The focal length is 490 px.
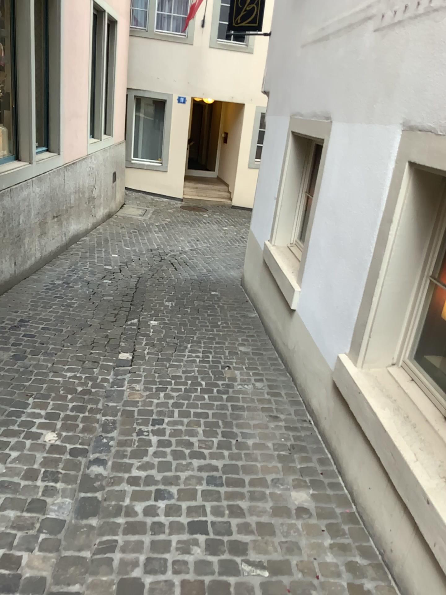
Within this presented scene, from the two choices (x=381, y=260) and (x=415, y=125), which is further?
(x=381, y=260)

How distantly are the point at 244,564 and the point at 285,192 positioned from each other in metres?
3.57

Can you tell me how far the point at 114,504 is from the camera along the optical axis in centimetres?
221

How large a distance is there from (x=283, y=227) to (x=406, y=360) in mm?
2606

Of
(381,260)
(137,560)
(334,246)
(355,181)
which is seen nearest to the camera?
(137,560)

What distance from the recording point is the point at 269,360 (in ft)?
13.0

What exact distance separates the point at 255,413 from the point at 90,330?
1.82 m

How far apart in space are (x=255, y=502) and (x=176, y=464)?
0.46m

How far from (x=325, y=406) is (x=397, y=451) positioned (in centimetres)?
91

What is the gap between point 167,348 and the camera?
4.00 m

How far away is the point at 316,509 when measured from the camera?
2275mm

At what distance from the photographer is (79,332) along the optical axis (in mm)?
4152

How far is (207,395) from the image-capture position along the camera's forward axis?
129 inches

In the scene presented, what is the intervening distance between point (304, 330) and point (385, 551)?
1639mm

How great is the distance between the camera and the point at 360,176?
8.76ft

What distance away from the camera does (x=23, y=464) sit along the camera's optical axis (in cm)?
239

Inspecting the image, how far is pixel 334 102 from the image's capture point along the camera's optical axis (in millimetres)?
3201

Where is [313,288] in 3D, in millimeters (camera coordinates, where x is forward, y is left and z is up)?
(3305, -617, 19)

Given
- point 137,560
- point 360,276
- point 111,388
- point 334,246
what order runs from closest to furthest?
point 137,560 < point 360,276 < point 334,246 < point 111,388

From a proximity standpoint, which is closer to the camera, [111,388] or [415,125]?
[415,125]

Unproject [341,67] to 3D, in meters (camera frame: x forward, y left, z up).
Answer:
(3.08, -0.75, 1.41)

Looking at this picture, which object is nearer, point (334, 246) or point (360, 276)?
point (360, 276)

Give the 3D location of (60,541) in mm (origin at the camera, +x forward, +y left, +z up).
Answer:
(1973, 651, -1008)
